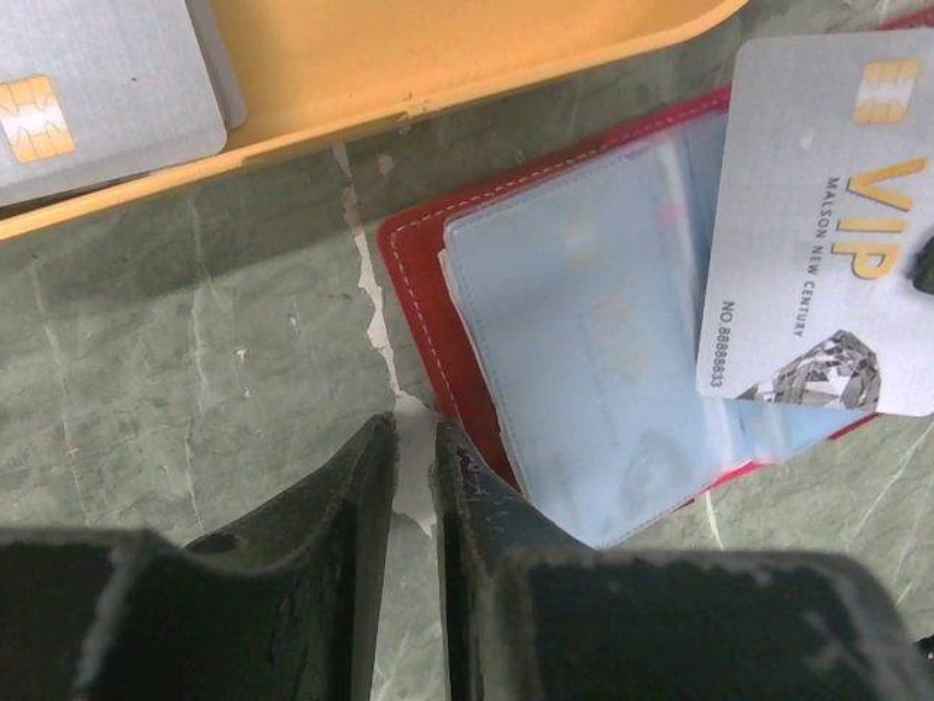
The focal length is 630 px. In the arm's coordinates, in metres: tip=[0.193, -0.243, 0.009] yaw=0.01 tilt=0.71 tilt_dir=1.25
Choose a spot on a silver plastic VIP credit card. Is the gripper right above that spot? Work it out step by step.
Silver plastic VIP credit card: pixel (844, 219)
Spot straight below the gripper: (408, 422)
Error right in the picture ≈ 0.085 m
Error up in the picture ≈ 0.050 m
Picture right, in the arm's axes = (cos(yaw), sin(yaw)) = (cos(0.01), sin(0.01)) = (1.000, 0.010)
Picture up, in the arm's axes = (-sin(yaw), cos(yaw)) = (-0.010, 1.000)
Move = error right · picture right + error up · picture up = 0.085 · (1.000, 0.010) + 0.050 · (-0.010, 1.000) = (0.085, 0.051) m
New position = tip + move = (0.193, -0.243) + (0.085, 0.051) = (0.278, -0.192) m
Length of the move = √(0.085² + 0.051²) = 0.099 m
Lined up (within 0.02 m)? 0.099 ≥ 0.02, so no
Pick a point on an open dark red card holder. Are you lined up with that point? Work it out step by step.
Open dark red card holder: pixel (583, 336)
Spot straight below the gripper: (408, 422)
Error right in the picture ≈ 0.039 m
Error up in the picture ≈ 0.022 m
Picture right, in the arm's axes = (cos(yaw), sin(yaw)) = (cos(0.01), sin(0.01)) = (1.000, 0.010)
Picture up, in the arm's axes = (-sin(yaw), cos(yaw)) = (-0.010, 1.000)
Move = error right · picture right + error up · picture up = 0.039 · (1.000, 0.010) + 0.022 · (-0.010, 1.000) = (0.039, 0.022) m
New position = tip + move = (0.193, -0.243) + (0.039, 0.022) = (0.232, -0.221) m
Length of the move = √(0.039² + 0.022²) = 0.045 m
Lined up (within 0.02 m)? 0.045 ≥ 0.02, so no
